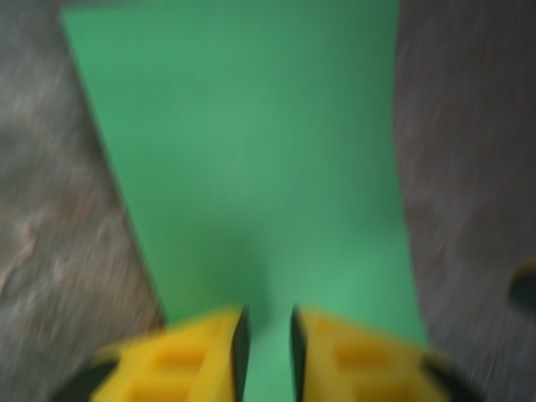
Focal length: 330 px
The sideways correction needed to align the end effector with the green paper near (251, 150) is 5 millimetres to the left.
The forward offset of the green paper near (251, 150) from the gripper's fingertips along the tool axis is 17 millimetres.
